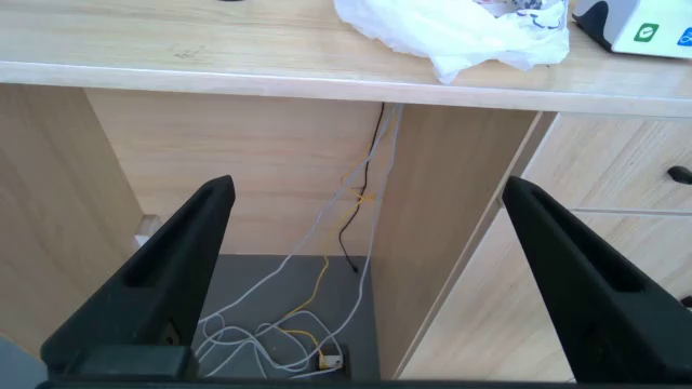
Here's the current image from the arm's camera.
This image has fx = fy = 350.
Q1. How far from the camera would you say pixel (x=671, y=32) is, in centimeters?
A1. 36.2 cm

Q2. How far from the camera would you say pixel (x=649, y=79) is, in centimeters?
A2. 34.1 cm

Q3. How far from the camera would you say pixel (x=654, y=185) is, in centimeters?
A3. 38.7 cm

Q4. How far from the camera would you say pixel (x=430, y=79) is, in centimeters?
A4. 29.5 cm

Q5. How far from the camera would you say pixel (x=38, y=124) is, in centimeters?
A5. 72.2 cm

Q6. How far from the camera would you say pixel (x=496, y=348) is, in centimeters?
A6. 73.8 cm

